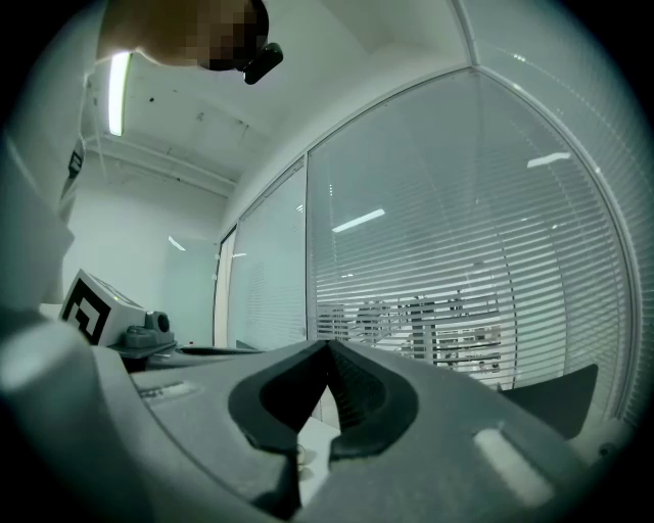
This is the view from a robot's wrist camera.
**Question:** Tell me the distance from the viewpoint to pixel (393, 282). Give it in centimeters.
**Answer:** Roughly 47.8 cm from the viewpoint.

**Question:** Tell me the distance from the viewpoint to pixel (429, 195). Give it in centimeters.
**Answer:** Roughly 44.2 cm from the viewpoint.

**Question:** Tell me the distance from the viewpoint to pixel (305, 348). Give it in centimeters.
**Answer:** Roughly 9.3 cm from the viewpoint.

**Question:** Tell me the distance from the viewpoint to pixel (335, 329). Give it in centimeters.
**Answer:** Roughly 58.1 cm from the viewpoint.

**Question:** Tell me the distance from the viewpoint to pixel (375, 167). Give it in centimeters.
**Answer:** Roughly 60.1 cm from the viewpoint.

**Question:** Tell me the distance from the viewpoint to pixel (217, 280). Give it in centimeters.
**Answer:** Roughly 204.5 cm from the viewpoint.

